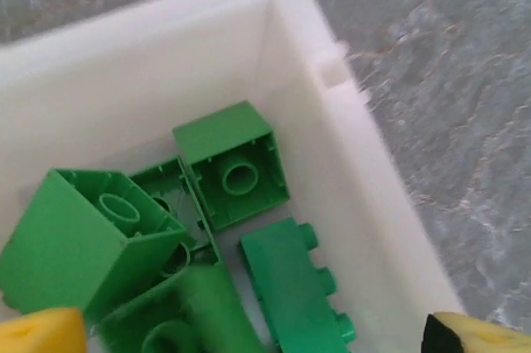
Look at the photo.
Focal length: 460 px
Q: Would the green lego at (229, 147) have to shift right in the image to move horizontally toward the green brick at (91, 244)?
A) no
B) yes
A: A)
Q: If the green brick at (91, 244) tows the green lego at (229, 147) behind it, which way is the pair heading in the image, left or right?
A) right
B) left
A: B)
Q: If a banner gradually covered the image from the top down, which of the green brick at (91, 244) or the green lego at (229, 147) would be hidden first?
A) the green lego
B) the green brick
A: A)
